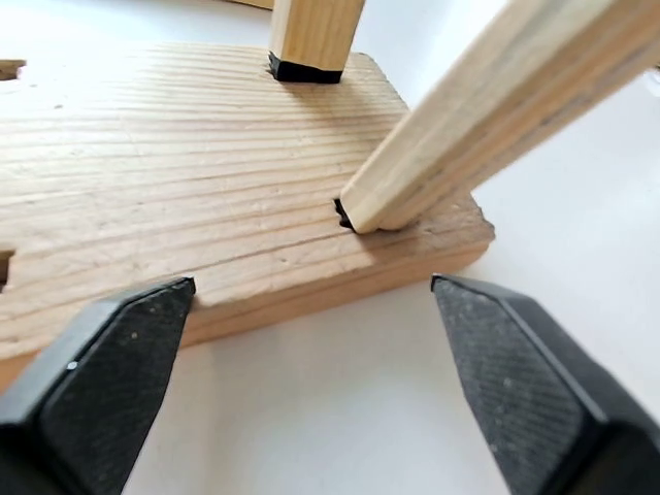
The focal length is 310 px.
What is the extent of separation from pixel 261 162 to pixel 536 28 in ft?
0.30

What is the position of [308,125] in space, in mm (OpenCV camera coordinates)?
(-7, -62, 139)

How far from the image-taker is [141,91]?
12.5cm

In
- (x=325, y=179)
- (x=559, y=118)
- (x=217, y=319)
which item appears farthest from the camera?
(x=325, y=179)

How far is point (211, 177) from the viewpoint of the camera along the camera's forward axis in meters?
0.11

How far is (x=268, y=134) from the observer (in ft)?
0.43

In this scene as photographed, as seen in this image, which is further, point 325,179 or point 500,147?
point 325,179

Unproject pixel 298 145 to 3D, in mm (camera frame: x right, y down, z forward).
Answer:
(-11, -50, 131)

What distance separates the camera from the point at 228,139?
0.406ft

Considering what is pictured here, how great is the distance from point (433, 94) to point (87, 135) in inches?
4.48

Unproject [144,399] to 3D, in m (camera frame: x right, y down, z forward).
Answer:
(-0.041, 0.031, 0.072)

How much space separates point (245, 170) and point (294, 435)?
0.307 feet

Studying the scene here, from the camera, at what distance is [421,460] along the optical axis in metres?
0.10

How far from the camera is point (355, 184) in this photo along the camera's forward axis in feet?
0.36

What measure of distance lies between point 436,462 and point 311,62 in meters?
0.17

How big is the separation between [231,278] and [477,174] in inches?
3.04

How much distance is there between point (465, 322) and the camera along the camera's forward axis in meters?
0.08

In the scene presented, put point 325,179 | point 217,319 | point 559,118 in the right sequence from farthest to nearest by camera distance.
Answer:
point 325,179 → point 217,319 → point 559,118

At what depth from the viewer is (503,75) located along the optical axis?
0.06 m

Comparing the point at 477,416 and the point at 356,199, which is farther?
the point at 356,199

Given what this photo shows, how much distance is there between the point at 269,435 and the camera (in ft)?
0.32

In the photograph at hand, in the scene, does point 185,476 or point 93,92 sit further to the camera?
point 93,92

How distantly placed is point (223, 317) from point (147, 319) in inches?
1.06
